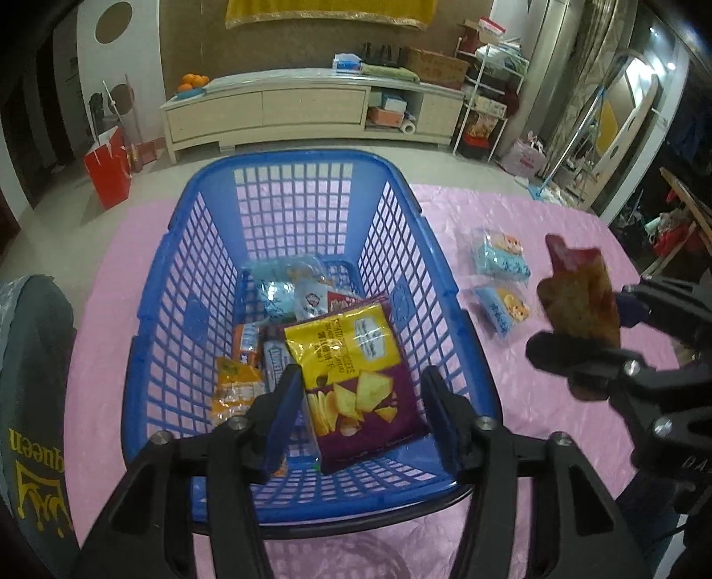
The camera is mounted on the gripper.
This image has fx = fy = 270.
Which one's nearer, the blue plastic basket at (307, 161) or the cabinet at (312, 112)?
the blue plastic basket
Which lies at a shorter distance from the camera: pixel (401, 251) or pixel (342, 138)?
pixel (401, 251)
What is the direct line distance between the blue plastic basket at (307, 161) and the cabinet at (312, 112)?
~123.4 centimetres
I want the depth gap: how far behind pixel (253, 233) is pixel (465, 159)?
~117.4 centimetres
